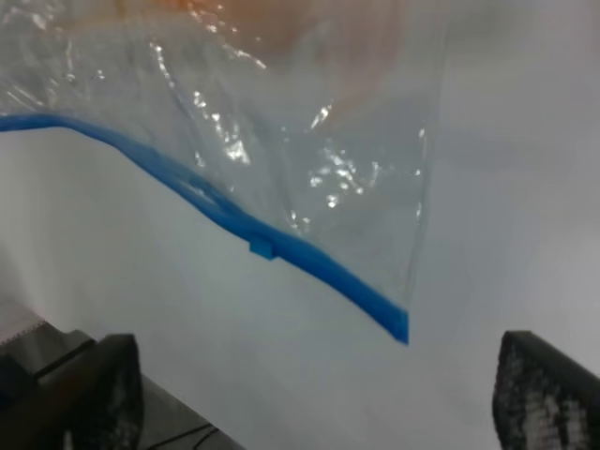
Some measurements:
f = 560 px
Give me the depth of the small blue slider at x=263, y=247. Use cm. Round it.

19 centimeters

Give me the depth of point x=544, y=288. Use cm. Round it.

19 centimeters

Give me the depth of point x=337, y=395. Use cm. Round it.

29 centimeters

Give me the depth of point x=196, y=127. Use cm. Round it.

28 centimeters

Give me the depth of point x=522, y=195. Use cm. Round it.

18 centimeters

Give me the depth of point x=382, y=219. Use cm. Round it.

23 centimeters

